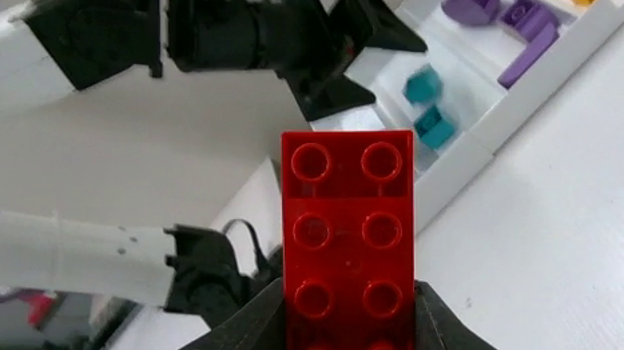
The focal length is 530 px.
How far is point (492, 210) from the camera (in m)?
0.44
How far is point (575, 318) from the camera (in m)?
0.35
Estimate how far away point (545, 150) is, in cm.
42.9
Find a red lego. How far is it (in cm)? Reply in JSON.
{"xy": [348, 181], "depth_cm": 12.5}
